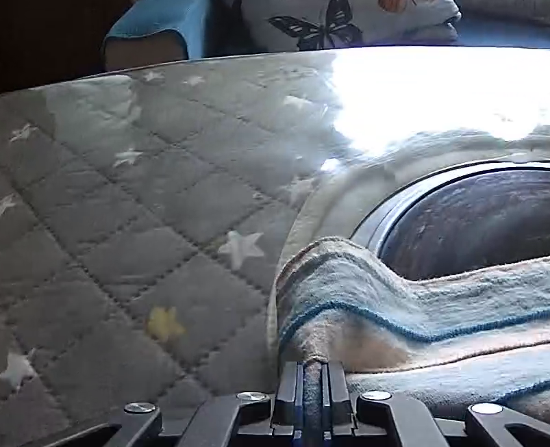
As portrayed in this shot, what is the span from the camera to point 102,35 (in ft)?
6.370

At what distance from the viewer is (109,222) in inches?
11.62

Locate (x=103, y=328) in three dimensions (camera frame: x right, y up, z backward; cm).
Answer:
(-8.3, -4.9, -23.0)

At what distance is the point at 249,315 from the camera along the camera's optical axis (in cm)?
22.9

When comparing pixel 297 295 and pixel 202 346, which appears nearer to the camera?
pixel 297 295

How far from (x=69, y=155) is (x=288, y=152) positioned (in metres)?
0.171

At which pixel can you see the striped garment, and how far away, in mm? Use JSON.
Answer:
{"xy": [514, 318], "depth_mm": 190}

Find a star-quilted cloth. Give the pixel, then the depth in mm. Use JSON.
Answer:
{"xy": [34, 207], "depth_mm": 319}

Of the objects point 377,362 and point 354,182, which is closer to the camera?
point 377,362

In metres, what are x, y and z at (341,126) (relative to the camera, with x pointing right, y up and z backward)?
(0.047, 0.070, -0.358)

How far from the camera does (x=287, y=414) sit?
0.103 m

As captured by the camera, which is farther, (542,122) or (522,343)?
(542,122)

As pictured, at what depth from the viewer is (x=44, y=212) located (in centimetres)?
31.3

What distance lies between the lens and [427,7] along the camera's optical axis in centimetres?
131.8

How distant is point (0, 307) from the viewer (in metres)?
0.248

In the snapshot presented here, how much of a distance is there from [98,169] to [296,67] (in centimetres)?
20.8

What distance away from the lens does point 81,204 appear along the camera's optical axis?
12.35 inches

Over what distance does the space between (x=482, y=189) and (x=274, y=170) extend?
130 mm

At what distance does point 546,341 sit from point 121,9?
78.06 inches
